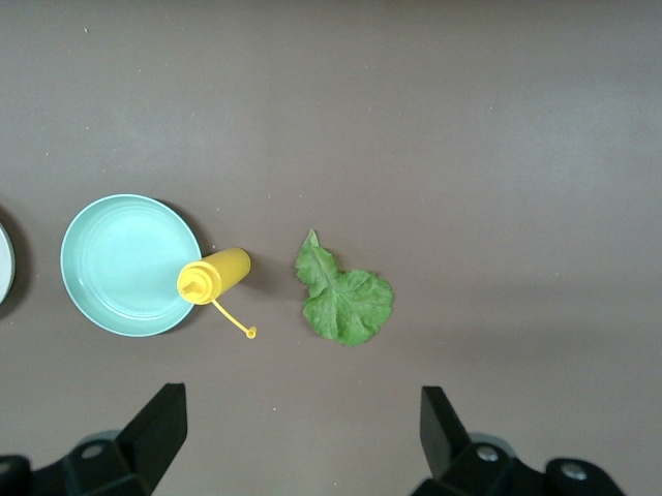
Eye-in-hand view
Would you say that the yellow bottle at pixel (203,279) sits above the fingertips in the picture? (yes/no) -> Yes.
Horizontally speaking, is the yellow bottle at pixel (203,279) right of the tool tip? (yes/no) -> no
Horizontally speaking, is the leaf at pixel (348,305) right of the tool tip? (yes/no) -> yes
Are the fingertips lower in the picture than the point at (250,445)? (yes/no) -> No.
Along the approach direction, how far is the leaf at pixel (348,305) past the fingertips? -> About 38.8 cm, forward only.
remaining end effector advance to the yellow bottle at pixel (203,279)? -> Roughly 25.2 cm ahead of the tips.
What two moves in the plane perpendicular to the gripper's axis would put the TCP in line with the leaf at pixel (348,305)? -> Move 3.4 cm to the right and 6.3 cm down.
